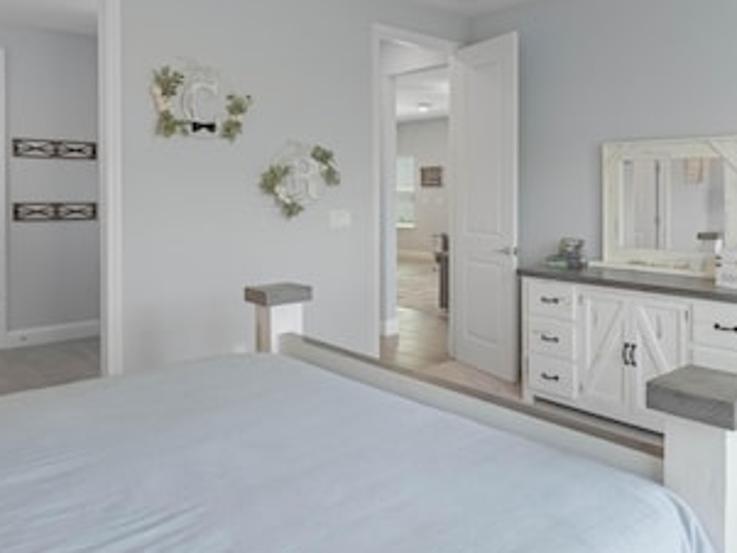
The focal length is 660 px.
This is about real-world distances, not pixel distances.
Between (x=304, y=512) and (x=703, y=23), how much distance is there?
3.32m

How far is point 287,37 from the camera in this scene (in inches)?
154

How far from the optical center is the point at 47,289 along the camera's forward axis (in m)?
6.29

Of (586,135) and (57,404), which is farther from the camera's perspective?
(586,135)

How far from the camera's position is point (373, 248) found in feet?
14.3

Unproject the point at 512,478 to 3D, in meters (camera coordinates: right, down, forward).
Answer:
(0.29, 0.38, 1.29)

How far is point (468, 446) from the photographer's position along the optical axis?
4.84 feet

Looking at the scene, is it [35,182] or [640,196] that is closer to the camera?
[640,196]

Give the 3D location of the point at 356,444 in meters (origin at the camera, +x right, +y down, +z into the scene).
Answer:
(-0.01, 0.36, 1.56)

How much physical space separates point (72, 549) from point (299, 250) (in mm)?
2929

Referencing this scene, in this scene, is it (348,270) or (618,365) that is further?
(348,270)

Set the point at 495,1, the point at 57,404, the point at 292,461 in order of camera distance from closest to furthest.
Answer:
the point at 292,461 → the point at 57,404 → the point at 495,1

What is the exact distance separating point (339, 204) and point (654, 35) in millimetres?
2173

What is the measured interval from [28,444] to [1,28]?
17.3 feet

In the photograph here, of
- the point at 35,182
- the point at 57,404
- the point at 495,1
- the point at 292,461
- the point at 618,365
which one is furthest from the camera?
the point at 35,182

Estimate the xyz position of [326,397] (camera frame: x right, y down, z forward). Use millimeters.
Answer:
(-86, 317, 1899)

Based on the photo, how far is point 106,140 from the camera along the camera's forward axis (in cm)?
348

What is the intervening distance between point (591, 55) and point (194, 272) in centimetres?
266

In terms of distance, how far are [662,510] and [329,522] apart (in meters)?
0.58

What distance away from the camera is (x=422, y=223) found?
11.9 meters

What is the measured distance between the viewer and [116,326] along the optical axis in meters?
3.57

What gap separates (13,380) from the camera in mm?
5052

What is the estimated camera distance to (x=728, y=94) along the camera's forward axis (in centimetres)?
319
